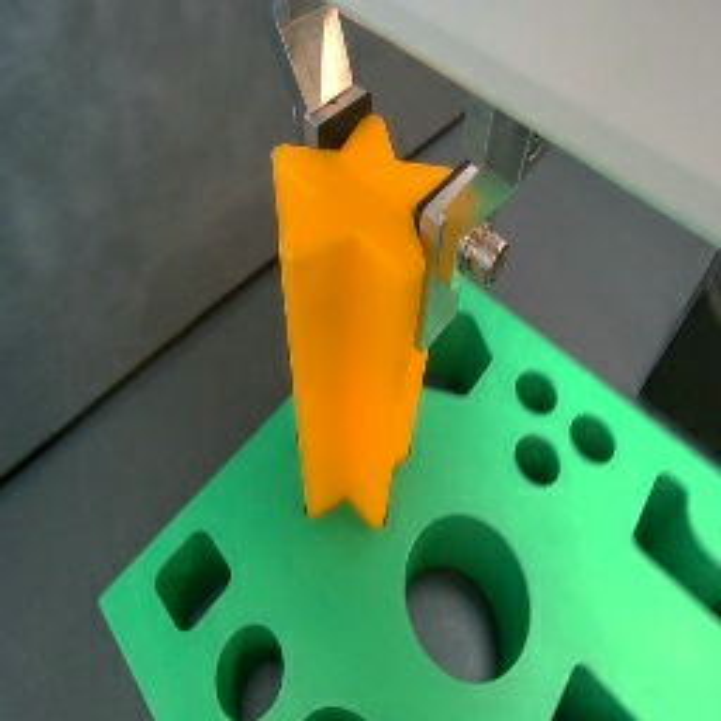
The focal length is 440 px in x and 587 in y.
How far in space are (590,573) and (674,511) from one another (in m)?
0.061

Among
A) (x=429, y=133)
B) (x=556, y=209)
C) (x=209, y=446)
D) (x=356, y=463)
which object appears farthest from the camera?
(x=429, y=133)

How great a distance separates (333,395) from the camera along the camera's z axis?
0.506 feet

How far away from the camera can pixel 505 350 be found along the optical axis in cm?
25.0

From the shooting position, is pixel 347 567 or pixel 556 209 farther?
pixel 556 209

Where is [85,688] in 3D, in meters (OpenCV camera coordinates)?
(-0.131, 0.120, 0.216)

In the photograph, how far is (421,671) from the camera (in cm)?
17.3

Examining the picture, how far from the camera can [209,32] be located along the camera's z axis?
342mm

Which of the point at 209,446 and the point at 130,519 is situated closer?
the point at 130,519

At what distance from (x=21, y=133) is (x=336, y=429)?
10.46 inches

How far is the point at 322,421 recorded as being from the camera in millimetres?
160

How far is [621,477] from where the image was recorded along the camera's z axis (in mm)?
211

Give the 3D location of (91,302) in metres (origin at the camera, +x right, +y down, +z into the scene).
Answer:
(-0.181, -0.032, 0.305)

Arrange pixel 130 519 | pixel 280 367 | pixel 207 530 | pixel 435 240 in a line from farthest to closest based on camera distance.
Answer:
1. pixel 280 367
2. pixel 130 519
3. pixel 207 530
4. pixel 435 240

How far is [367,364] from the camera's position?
5.53 inches

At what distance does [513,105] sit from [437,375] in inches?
9.19

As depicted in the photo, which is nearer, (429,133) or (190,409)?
(190,409)

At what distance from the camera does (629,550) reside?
19.4 centimetres

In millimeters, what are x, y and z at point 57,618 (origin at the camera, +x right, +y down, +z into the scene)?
(-156, 102, 232)

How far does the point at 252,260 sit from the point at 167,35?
13.7cm

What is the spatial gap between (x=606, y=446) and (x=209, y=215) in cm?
30.0

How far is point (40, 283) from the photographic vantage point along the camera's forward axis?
287mm

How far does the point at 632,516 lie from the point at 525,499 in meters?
0.048
